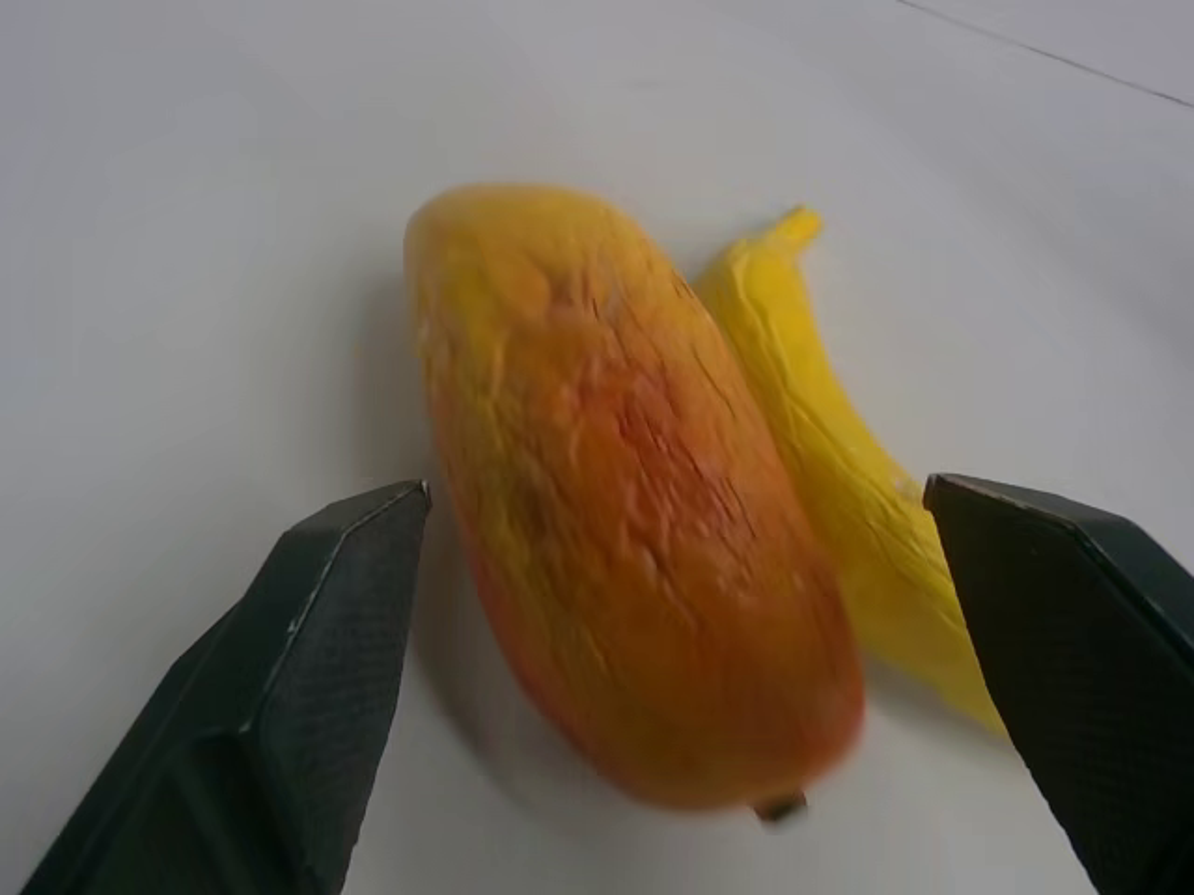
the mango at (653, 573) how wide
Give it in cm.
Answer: Looks like 4.5cm.
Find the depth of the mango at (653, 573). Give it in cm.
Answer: Estimated at 8.7cm.
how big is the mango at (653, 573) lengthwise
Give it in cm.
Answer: Around 9.9cm, longest side.
